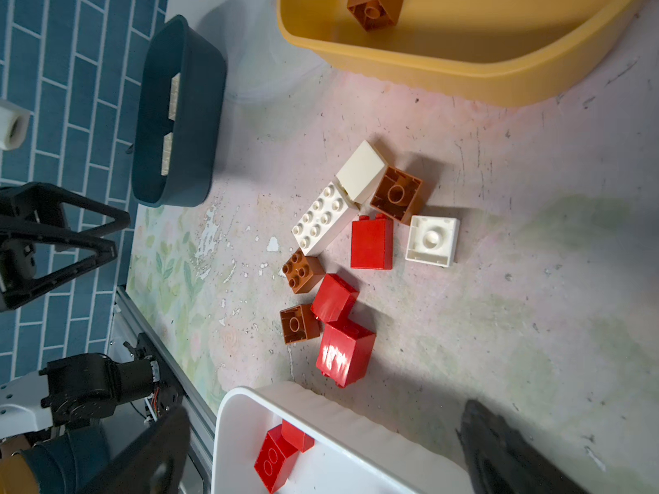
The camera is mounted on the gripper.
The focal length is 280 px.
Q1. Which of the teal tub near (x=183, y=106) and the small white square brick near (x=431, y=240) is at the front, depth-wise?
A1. the small white square brick

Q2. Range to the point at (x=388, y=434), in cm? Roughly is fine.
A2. about 21 centimeters

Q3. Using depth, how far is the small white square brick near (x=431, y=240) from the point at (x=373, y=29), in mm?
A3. about 189 millimeters

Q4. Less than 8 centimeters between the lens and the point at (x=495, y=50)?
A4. nope

